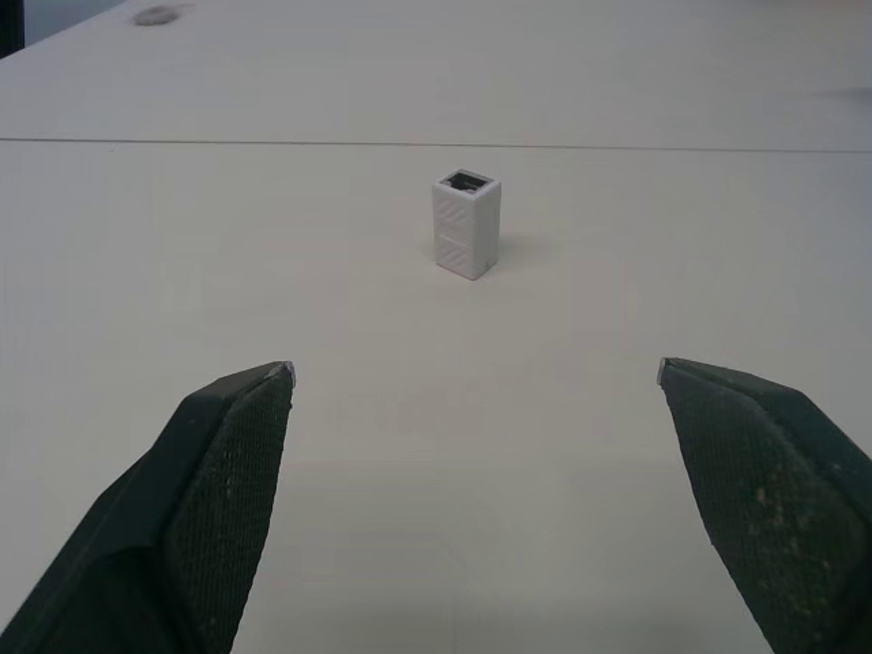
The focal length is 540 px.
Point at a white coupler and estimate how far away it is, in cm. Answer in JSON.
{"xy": [466, 222], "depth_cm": 20.5}
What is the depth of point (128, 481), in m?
0.064
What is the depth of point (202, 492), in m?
0.063
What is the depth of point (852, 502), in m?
0.057
